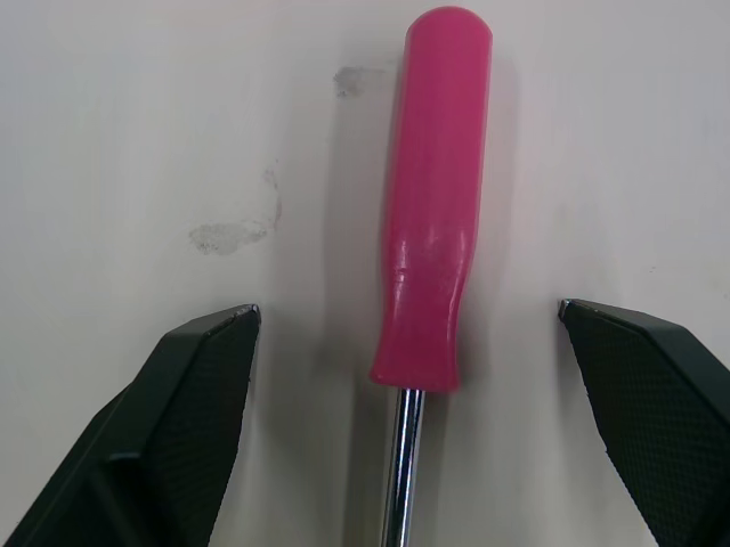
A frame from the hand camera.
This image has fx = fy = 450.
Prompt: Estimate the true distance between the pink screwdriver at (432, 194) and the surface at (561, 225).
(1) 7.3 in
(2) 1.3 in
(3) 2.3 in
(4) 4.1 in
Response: (2) 1.3 in

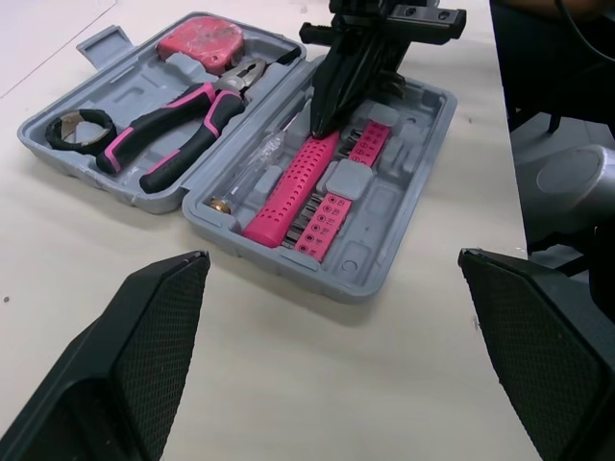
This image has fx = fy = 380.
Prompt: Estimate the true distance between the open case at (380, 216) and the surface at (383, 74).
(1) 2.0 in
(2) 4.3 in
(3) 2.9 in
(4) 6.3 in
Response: (2) 4.3 in

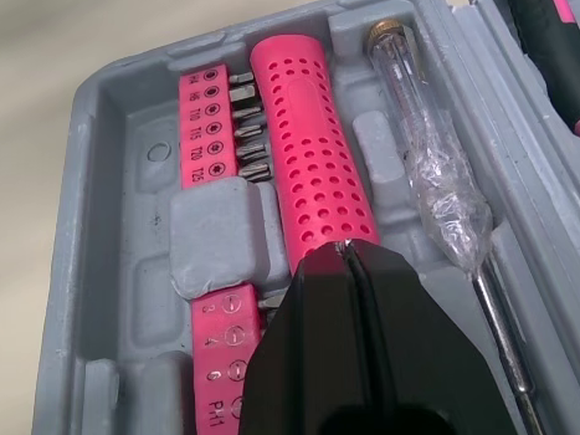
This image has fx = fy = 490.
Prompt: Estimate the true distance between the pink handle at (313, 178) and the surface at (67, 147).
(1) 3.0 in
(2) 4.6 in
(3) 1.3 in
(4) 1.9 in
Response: (1) 3.0 in

